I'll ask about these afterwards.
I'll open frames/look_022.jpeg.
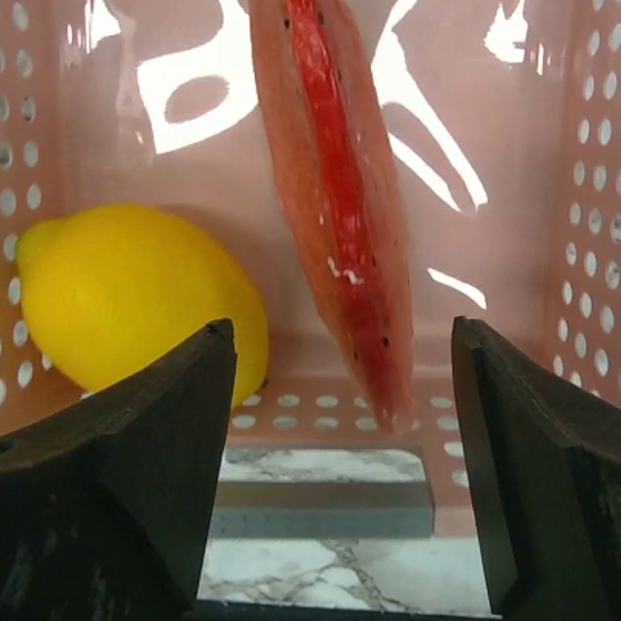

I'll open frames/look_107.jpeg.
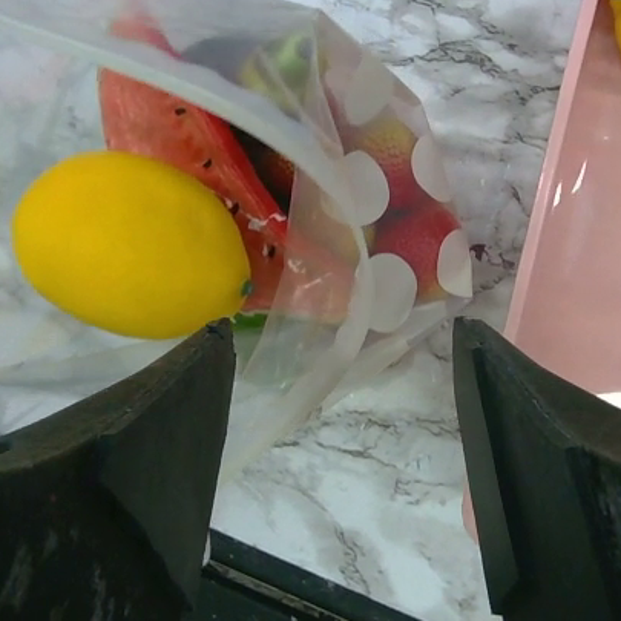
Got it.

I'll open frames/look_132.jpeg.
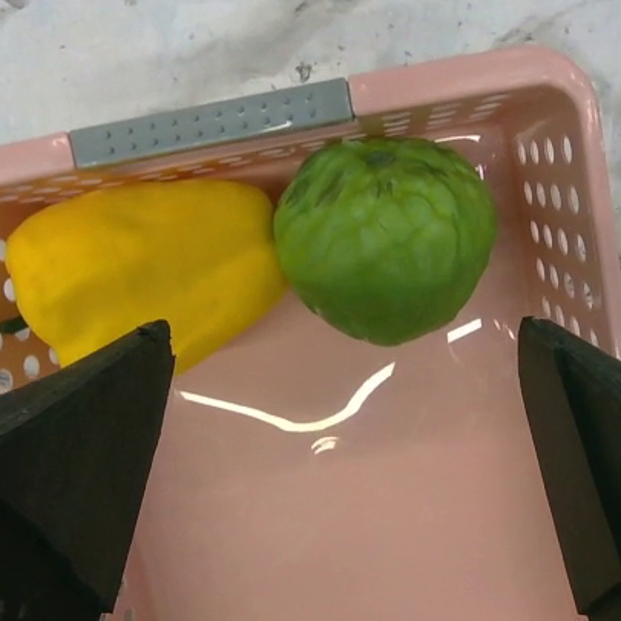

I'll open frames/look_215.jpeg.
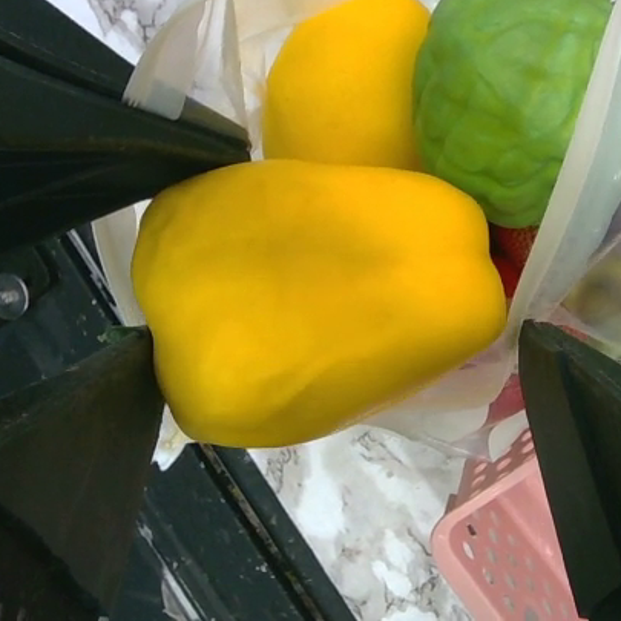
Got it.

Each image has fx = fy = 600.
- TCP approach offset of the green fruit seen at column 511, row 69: 4.2 cm.
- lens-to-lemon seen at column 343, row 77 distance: 18.1 cm.
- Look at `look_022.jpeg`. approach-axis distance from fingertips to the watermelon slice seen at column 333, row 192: 4.7 cm.
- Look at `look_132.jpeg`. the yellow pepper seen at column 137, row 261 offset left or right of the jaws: Left 6.8 cm.
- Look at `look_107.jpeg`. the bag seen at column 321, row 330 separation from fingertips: 6.2 cm.
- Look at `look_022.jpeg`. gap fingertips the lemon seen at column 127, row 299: 7.2 cm.
